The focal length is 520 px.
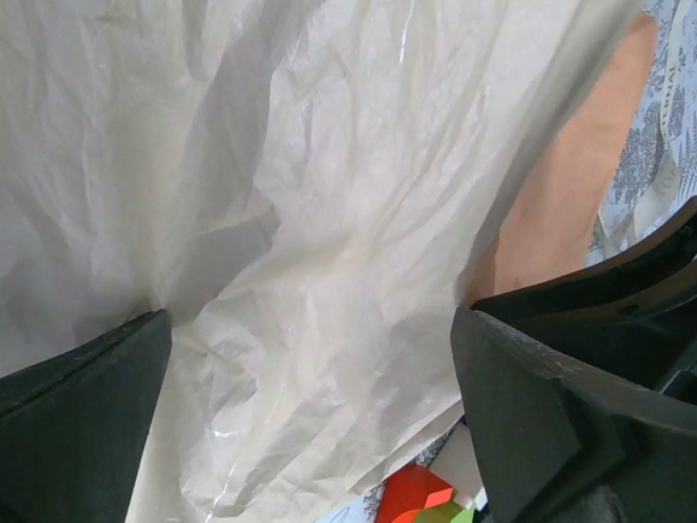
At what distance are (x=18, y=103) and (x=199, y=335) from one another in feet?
0.258

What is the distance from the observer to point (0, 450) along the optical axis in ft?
0.227

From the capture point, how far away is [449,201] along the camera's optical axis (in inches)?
9.14

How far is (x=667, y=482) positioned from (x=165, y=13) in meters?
0.136

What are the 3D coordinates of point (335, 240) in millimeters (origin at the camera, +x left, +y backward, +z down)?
(5, -186, -8)

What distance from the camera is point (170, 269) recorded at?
0.472 ft

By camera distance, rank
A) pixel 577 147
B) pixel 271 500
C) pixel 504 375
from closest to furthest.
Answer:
pixel 504 375
pixel 271 500
pixel 577 147

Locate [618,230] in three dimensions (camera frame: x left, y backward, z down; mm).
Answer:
(-221, -438, -25)

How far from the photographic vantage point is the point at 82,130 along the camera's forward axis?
11.9 centimetres

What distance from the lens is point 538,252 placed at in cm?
32.8

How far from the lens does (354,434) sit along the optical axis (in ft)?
0.701

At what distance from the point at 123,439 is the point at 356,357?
0.109 m

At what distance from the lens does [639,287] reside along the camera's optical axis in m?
0.249

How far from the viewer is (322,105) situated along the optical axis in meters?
0.164

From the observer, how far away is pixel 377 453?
225 mm

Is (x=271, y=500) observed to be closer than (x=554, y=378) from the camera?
No

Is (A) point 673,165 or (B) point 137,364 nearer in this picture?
(B) point 137,364

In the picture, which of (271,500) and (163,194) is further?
(271,500)

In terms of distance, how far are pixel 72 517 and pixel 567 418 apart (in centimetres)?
8.8

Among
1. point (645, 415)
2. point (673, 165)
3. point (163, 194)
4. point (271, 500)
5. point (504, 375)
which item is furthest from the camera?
point (673, 165)

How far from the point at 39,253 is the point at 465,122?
170mm

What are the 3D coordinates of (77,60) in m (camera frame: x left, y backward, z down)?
(0.063, -0.115, -0.046)
